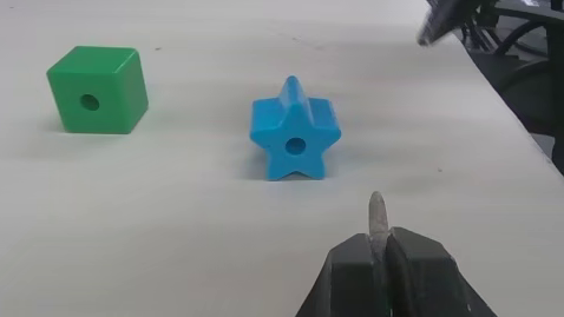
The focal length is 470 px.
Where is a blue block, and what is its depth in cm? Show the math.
Position in the image: (295, 127)
Opposite edges: (279, 95), (316, 178)
Size in pixels = √((316 - 279)² + (178 - 95)²) = 91 px
Physical size ≈ 3.6 cm
Distance from the camera = focal length · physical size / size in pixels = 470 · 3.6 / 91 = 18.6 cm
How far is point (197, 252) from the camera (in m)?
0.146
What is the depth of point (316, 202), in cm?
17.2
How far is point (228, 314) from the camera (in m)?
0.127
